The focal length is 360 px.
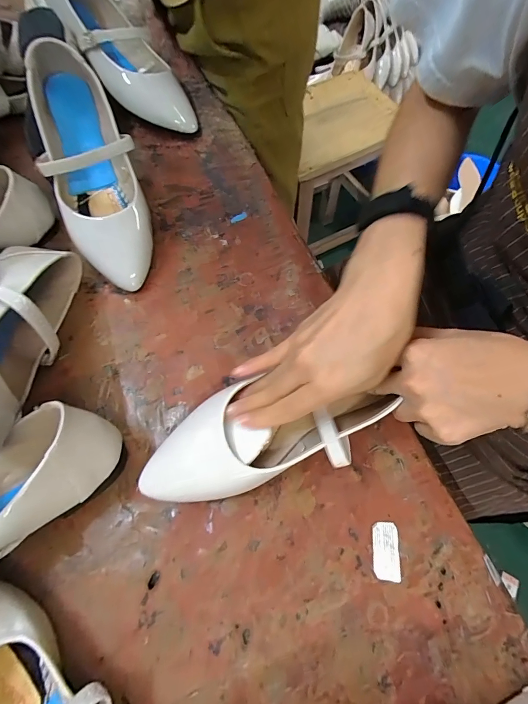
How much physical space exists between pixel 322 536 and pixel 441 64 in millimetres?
370

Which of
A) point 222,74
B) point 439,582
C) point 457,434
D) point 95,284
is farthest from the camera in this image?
point 222,74

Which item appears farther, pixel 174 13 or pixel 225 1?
pixel 174 13

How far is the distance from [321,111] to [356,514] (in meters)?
0.823

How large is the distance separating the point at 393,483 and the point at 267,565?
0.397 ft

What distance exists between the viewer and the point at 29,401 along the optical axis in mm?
333

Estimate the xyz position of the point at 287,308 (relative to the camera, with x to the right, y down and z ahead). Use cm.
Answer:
(2.5, -4.6, 36.8)

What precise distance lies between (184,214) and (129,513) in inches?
12.44

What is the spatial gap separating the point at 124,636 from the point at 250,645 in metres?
0.090

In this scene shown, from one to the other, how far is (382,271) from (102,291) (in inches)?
11.40

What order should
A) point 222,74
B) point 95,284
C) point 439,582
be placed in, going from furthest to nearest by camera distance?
point 222,74 > point 95,284 > point 439,582

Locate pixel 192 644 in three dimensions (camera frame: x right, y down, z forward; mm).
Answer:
(-50, 208, 276)

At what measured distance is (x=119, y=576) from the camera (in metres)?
0.293

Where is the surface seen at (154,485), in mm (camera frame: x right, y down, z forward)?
(-83, 101, 290)

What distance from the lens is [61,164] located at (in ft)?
1.132

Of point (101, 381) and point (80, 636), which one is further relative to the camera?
point (101, 381)

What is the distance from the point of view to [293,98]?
19.07 inches

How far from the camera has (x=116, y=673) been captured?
271 millimetres

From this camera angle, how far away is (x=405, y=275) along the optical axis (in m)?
0.241

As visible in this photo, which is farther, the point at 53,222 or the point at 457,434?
the point at 53,222

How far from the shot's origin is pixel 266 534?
0.298 metres

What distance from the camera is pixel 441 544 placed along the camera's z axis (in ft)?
0.950

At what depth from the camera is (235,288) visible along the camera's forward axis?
386 mm
